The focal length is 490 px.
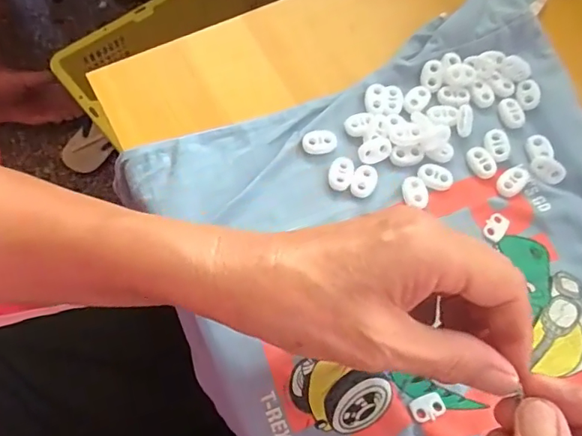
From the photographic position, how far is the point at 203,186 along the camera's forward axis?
0.310m

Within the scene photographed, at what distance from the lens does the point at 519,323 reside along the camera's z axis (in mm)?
199

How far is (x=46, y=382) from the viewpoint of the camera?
35.6 centimetres

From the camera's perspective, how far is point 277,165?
31.7cm

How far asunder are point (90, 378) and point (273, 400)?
0.594 ft

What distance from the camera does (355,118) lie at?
330 mm

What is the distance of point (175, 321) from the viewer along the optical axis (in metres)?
0.394

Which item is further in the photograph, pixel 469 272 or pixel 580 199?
pixel 580 199

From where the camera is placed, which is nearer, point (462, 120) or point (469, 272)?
point (469, 272)

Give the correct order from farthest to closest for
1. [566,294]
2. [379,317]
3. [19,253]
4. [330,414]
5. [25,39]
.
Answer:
[25,39] → [566,294] → [330,414] → [19,253] → [379,317]

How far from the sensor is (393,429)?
265 mm

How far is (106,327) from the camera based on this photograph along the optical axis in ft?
1.239

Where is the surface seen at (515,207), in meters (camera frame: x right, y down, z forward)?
(0.144, -0.007, 0.318)

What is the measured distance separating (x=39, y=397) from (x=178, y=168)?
0.202 metres

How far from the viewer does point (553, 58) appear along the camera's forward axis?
356 mm

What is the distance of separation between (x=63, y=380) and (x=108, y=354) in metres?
0.036

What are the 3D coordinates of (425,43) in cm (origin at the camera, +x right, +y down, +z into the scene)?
(9.6, -12.4, 35.0)

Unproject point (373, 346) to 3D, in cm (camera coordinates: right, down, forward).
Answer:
(3.2, 4.9, 18.7)

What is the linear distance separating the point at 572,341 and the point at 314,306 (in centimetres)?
19.1

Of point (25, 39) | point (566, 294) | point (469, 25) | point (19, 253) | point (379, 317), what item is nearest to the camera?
point (379, 317)

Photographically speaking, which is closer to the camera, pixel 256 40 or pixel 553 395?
pixel 553 395

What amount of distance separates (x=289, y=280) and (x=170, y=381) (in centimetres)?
24.6

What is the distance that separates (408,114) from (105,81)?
0.210 meters
